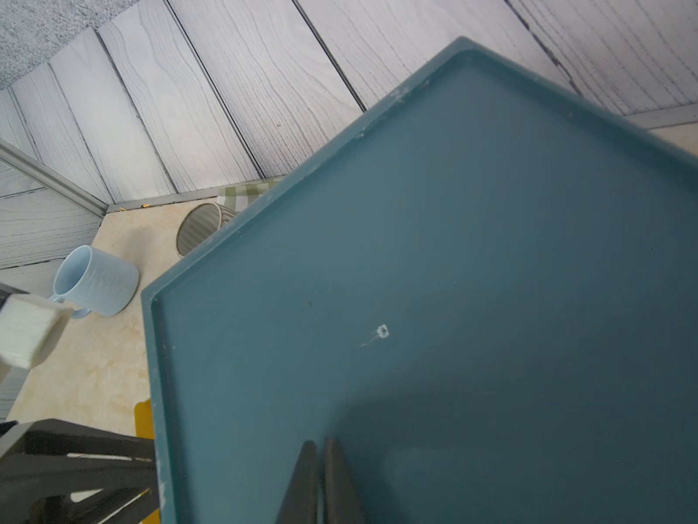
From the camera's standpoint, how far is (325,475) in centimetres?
7.7

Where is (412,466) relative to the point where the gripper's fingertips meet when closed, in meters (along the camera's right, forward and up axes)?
(0.021, -0.006, -0.002)

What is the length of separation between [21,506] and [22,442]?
0.039 m

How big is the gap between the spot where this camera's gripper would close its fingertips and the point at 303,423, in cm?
1.5

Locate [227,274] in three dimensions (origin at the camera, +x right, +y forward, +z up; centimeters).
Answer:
(-5.8, 13.5, -0.6)

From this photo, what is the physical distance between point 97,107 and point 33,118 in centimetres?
18.5

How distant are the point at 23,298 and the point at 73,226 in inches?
27.83

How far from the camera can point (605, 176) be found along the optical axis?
0.107 meters

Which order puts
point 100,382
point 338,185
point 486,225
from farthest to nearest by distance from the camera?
point 100,382, point 338,185, point 486,225

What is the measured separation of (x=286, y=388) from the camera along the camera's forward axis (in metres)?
0.107

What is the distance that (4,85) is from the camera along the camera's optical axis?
0.529 m

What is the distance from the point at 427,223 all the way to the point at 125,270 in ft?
1.763

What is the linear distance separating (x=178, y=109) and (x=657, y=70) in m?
0.605

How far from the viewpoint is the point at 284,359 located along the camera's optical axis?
0.112 meters

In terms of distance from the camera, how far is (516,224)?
10.9 cm

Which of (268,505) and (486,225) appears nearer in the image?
(268,505)

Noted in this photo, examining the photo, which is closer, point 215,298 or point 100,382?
point 215,298

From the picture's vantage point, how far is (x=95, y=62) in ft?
1.540

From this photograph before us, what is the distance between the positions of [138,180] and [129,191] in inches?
1.52

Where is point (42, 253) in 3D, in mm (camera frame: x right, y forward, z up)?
(-660, 579, 18)

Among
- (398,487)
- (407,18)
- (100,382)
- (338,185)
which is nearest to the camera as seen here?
(398,487)

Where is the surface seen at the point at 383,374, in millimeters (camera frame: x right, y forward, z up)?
(11, 100, -36)

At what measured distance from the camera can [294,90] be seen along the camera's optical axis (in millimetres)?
418

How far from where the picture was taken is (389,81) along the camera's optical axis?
387mm

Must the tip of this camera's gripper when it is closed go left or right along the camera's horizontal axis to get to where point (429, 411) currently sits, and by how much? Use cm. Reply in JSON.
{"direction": "right", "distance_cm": 2.7}

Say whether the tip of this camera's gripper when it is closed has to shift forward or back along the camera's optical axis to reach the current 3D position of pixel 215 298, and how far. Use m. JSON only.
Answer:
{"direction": "forward", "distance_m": 0.039}

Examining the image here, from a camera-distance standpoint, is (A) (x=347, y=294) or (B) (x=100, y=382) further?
(B) (x=100, y=382)
